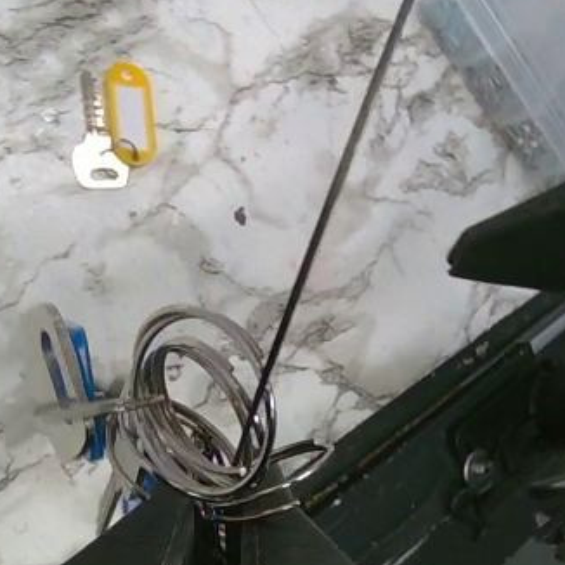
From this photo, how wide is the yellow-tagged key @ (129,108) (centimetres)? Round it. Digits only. 2
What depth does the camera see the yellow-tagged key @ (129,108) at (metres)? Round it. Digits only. 0.32
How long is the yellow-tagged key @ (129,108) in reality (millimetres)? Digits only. 49
